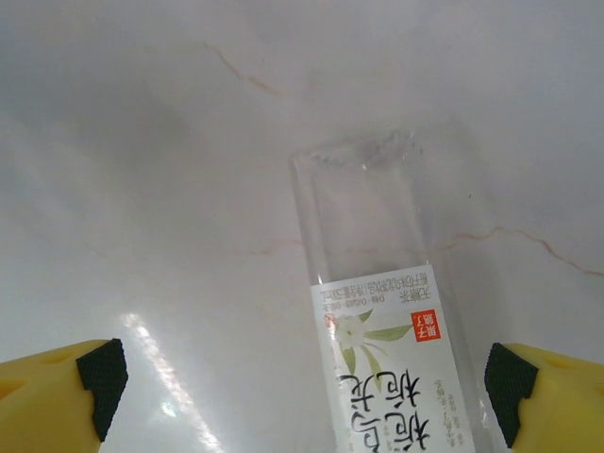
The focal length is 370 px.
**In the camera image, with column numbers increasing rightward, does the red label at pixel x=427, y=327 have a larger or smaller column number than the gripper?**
larger

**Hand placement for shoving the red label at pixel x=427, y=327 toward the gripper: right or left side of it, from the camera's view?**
right

